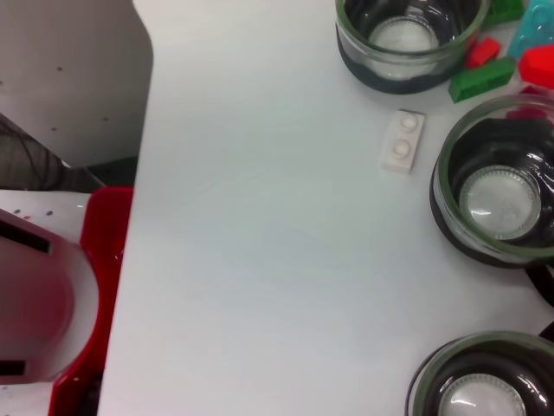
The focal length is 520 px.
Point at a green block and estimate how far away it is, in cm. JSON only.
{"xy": [472, 82], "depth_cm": 28.9}
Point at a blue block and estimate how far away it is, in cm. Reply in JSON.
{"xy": [535, 32], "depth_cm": 28.1}
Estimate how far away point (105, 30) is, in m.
0.725
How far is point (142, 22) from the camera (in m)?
0.345
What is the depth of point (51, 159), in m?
1.111
